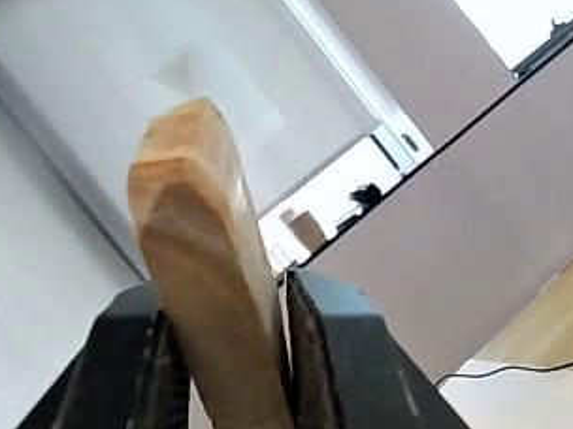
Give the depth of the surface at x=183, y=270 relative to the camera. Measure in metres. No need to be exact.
Approx. 0.08 metres.
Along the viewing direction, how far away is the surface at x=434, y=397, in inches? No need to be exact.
Approx. 3 inches.
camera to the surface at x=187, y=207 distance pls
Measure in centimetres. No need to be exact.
Approx. 7 centimetres.
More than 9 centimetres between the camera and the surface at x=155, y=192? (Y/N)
N.
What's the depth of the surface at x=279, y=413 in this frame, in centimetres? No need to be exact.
Approx. 9 centimetres.
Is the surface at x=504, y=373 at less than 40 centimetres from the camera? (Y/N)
N.
